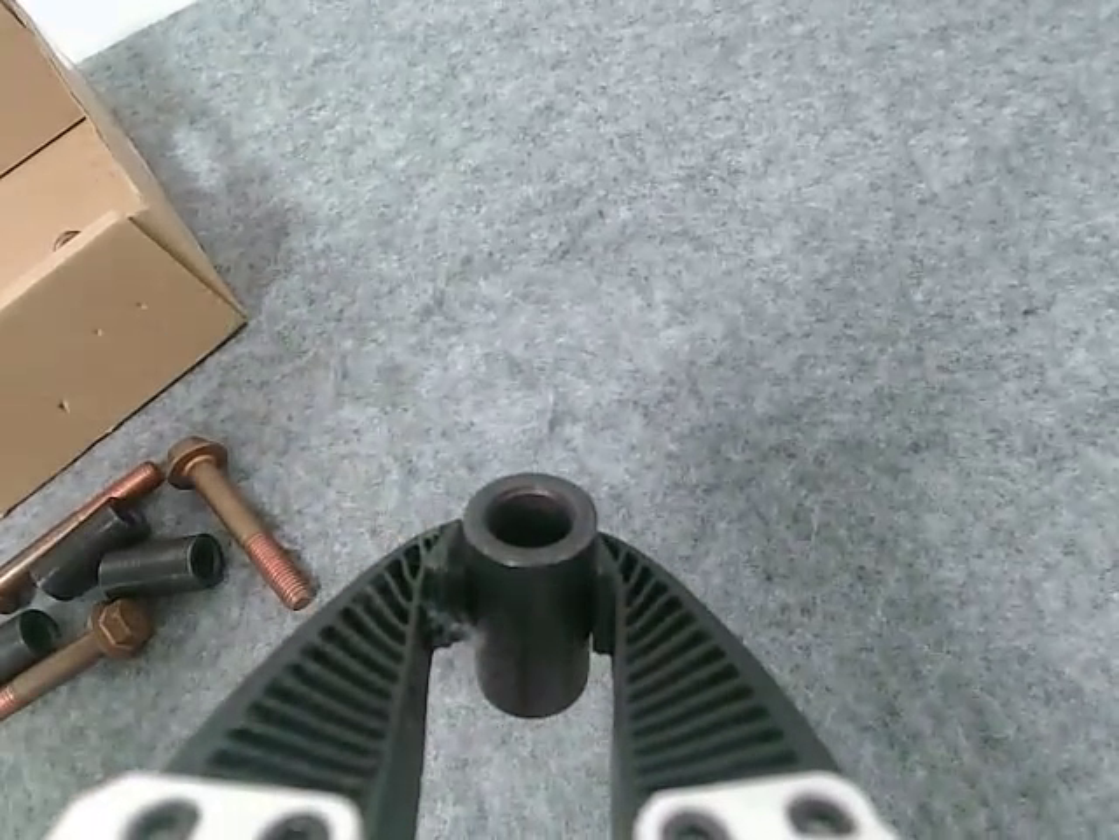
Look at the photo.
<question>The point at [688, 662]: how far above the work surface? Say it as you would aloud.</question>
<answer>one hundred twenty-six millimetres</answer>
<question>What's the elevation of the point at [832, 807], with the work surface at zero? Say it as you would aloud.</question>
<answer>one hundred forty millimetres</answer>
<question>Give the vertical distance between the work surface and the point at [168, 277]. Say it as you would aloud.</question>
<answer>forty millimetres</answer>
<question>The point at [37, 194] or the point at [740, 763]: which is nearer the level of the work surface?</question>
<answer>the point at [37, 194]</answer>
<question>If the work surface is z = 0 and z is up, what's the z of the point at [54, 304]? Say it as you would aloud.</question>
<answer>sixty millimetres</answer>
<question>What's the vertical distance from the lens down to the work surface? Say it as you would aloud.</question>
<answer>two hundred twenty-eight millimetres</answer>
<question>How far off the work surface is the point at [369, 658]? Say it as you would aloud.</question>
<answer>one hundred thirty-six millimetres</answer>
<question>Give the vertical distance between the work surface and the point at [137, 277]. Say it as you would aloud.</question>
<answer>forty-eight millimetres</answer>
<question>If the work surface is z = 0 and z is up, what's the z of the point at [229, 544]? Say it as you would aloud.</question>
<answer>zero millimetres</answer>
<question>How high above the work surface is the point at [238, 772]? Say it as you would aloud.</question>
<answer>one hundred fifty-two millimetres</answer>
